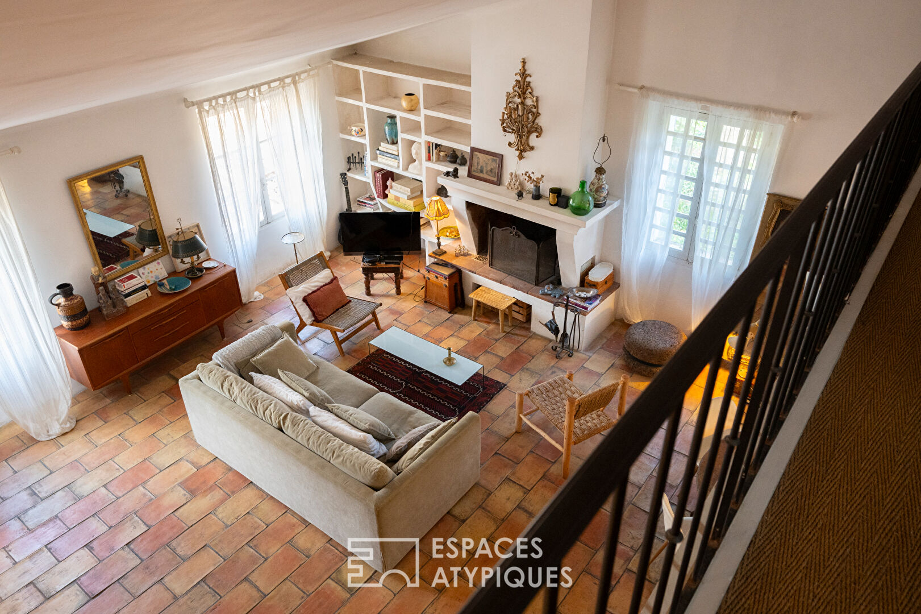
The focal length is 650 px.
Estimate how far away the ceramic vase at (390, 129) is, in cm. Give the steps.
Endpoints: (390, 114), (391, 144)
Physical size ≈ 34.3 cm
Size in the image = √((391 − 390)² + (144 − 114)²) = 30 px
Distance = focal length × physical size ÷ size in the image = 650 × 34.3 ÷ 30 = 743.2 cm
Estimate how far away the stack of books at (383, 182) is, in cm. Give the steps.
Endpoints: (383, 168), (383, 199)
Physical size ≈ 36.8 cm
Size in the image = 199 − 168 = 31 px
Distance = focal length × physical size ÷ size in the image = 650 × 36.8 ÷ 31 = 771.6 cm
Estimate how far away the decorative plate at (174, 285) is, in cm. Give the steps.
Endpoints: (158, 287), (191, 282)
Physical size ≈ 32.1 cm
Size in the image = √((191 − 158)² + (287 − 282)²) = 33 px
Distance = focal length × physical size ÷ size in the image = 650 × 32.1 ÷ 33 = 632.3 cm
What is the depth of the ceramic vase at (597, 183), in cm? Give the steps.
Endpoints: (599, 165), (599, 207)
Physical size ≈ 38.2 cm
Size in the image = 207 − 165 = 42 px
Distance = focal length × physical size ÷ size in the image = 650 × 38.2 ÷ 42 = 591.2 cm
